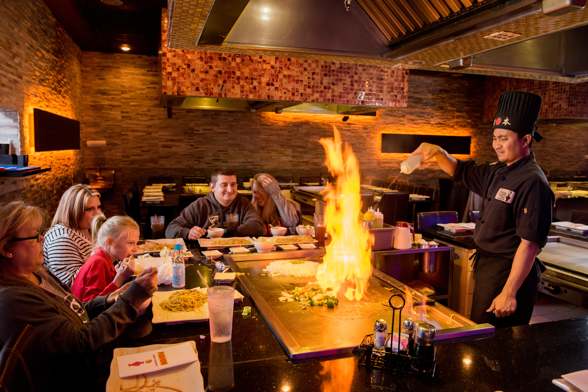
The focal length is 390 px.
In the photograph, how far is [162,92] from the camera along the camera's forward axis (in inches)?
223

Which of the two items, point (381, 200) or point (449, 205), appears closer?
point (381, 200)

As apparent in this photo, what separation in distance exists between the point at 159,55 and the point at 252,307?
5.40m

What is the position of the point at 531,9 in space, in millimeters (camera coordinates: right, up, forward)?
(737, 581, 1212)

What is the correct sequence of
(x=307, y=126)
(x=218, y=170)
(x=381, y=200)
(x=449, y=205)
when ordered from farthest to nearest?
1. (x=307, y=126)
2. (x=449, y=205)
3. (x=381, y=200)
4. (x=218, y=170)

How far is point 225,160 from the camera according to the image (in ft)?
29.9

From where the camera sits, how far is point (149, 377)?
1.21m

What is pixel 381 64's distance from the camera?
80.4 inches

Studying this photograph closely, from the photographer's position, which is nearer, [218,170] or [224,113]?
[218,170]

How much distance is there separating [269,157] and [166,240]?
21.4 feet

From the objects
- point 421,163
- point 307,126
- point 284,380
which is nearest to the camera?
point 284,380

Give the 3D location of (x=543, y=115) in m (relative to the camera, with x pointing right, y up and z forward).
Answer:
(6.17, 1.98, 9.63)

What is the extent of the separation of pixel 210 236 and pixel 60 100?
4.92 meters

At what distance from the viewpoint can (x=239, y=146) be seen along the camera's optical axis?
9172 millimetres

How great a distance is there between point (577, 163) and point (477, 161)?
10.8ft

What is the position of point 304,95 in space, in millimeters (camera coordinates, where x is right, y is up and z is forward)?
(172, 1664, 6449)

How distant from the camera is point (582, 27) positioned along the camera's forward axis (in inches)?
82.9

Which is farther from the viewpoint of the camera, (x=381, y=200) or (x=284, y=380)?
(x=381, y=200)

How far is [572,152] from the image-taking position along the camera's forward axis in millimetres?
11500

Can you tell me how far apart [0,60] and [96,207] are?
2.66 m

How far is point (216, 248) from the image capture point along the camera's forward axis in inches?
114

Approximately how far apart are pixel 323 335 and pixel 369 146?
905 centimetres

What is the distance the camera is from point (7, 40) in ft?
13.6
